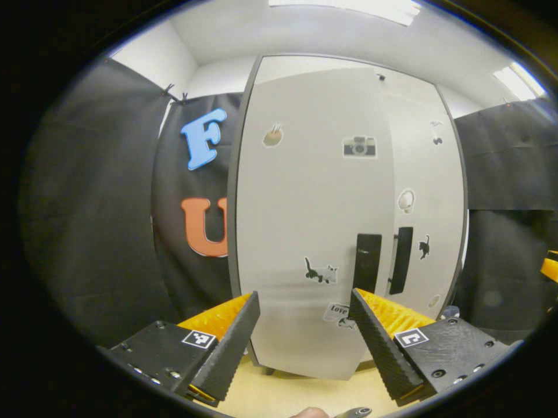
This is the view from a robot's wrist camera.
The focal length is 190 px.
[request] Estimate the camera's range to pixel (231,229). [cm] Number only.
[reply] 31.0
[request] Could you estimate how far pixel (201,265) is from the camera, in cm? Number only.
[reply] 78.1
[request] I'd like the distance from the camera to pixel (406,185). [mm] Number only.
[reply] 278
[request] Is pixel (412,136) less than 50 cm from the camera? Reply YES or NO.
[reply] YES
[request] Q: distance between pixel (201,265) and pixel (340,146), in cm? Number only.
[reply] 81.1
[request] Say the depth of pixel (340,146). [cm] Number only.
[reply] 22.9
